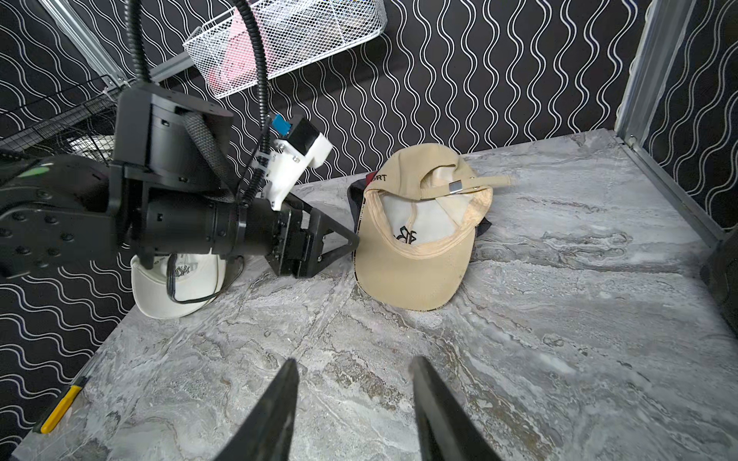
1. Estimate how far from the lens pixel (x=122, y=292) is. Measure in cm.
72.3
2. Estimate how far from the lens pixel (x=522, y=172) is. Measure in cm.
55.1
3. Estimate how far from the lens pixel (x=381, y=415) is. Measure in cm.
32.7
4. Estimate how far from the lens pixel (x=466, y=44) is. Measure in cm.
53.4
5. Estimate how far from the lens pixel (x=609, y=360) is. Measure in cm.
29.0
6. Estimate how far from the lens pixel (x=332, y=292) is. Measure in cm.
49.2
